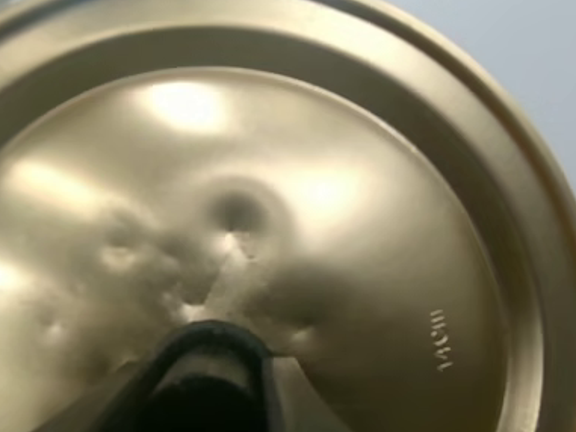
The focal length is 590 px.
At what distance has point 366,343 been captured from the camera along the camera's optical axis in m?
0.14

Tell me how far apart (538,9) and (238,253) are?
0.40 m

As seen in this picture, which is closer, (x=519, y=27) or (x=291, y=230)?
(x=291, y=230)

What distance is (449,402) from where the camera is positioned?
138 mm

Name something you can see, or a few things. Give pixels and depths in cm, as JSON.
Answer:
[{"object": "lid", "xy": [365, 201], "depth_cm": 14.0}]

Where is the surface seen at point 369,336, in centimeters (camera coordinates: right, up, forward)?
(2.0, -2.9, 13.9)

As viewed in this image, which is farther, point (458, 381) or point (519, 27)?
point (519, 27)

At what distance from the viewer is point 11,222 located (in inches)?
5.43

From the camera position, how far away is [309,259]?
139 mm

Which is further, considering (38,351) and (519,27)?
(519,27)

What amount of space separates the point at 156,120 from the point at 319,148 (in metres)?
0.04

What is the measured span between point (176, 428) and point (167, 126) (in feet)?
0.23

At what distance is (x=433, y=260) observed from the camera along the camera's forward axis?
140 mm

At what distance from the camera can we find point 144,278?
13.9 centimetres

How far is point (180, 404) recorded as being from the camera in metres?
0.11

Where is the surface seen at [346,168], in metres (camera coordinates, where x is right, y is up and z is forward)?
(0.014, 0.011, 0.140)

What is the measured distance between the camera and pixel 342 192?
14.0 cm

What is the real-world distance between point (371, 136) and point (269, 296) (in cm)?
4.5
